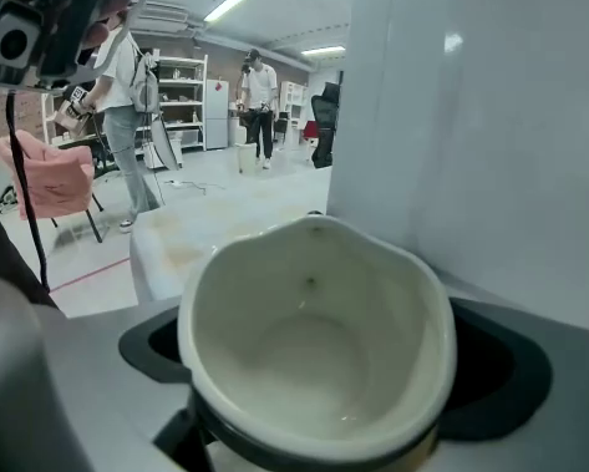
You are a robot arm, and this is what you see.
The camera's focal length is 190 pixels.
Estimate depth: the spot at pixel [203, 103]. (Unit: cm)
315.8 centimetres
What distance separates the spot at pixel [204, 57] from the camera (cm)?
258.3 centimetres
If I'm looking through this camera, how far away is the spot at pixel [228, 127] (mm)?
3916 millimetres
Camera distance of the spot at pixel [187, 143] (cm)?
334.8 centimetres
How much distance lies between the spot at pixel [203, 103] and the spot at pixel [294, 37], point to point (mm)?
2606 millimetres
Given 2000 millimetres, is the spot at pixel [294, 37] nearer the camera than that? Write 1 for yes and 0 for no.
0
